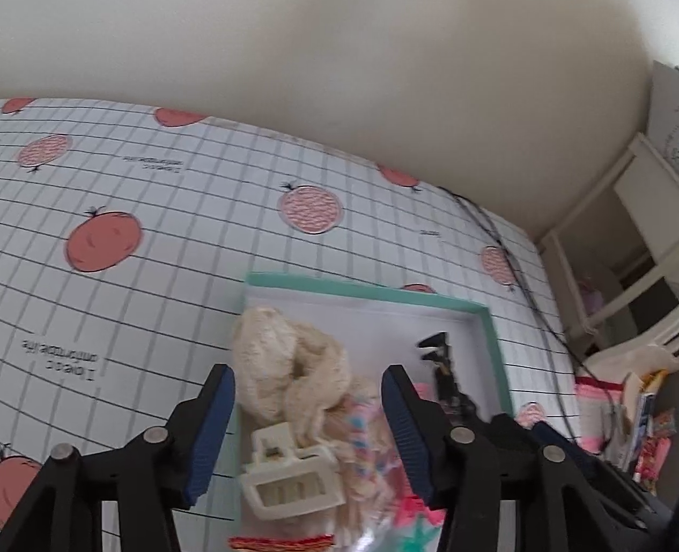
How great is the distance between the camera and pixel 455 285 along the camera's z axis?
343 millimetres

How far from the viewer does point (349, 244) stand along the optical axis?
31.5 centimetres

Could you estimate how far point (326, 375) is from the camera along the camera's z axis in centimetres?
18.8

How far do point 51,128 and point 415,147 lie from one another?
0.491m

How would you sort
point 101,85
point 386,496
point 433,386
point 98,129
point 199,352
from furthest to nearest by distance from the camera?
point 101,85 → point 98,129 → point 433,386 → point 199,352 → point 386,496

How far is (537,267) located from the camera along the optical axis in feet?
1.465

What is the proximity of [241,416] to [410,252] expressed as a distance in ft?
0.792

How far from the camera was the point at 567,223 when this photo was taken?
0.500m

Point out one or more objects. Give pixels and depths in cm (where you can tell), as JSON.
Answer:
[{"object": "pomegranate-print tablecloth", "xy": [39, 295], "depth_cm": 17.1}, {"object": "pastel rainbow scrunchie", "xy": [361, 429], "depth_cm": 17.8}, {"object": "cream lace scrunchie", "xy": [286, 370]}, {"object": "teal-rimmed white tray", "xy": [361, 290], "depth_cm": 25.6}]

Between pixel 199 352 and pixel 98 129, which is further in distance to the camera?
pixel 98 129

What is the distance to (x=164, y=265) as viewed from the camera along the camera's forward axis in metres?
0.230

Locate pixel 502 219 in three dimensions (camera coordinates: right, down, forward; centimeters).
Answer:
(25.9, -8.9, 47.0)

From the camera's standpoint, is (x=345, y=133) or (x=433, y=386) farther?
(x=345, y=133)

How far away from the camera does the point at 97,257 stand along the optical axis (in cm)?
20.8

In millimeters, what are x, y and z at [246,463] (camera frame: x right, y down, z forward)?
(-49, 102, 154)

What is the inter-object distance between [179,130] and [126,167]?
84 mm

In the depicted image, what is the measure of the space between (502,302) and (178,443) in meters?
0.379

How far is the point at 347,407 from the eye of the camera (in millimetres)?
186
